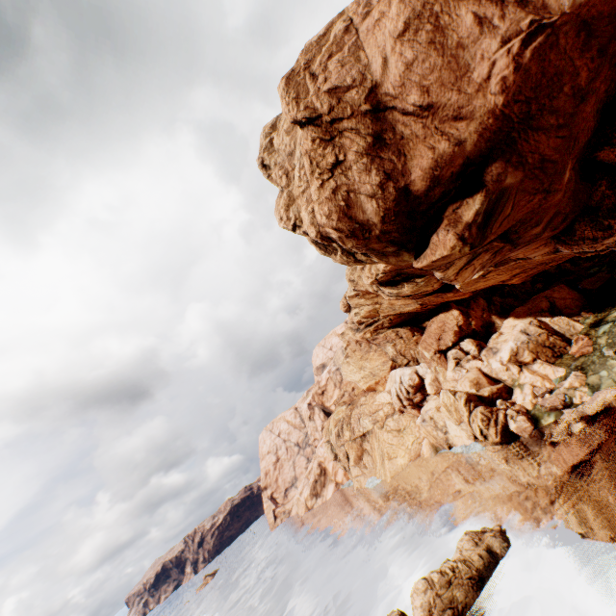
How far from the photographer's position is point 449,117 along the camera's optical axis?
46.3 ft

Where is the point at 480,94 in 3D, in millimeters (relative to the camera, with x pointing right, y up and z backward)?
(7358, 9080, -13117)

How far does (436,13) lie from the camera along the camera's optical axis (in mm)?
12836

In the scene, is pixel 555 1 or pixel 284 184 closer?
pixel 555 1

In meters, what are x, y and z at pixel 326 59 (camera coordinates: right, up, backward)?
(1.01, 13.44, -16.64)

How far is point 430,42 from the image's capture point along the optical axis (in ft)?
43.3

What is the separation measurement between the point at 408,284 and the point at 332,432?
157ft

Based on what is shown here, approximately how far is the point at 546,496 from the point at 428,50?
31.9 metres

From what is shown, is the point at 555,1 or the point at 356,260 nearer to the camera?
the point at 555,1

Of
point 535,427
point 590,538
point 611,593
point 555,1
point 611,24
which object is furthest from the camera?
point 535,427

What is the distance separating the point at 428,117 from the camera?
14.6 meters

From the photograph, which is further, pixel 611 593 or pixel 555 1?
pixel 611 593

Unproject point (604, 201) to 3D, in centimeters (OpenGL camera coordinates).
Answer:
(1889, 677, -1959)

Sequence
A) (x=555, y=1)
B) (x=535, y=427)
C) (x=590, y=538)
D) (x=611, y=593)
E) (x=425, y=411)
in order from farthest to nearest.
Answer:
(x=425, y=411)
(x=535, y=427)
(x=590, y=538)
(x=611, y=593)
(x=555, y=1)

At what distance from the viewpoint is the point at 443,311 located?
53562 mm

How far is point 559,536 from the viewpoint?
2078 centimetres

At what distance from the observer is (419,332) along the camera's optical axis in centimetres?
5966

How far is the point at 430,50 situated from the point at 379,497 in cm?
5861

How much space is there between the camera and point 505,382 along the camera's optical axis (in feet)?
136

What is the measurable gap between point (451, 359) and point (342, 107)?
1646 inches

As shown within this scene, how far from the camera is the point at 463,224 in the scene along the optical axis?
16688mm

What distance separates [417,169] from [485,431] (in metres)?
33.8

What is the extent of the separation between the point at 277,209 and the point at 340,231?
8115mm
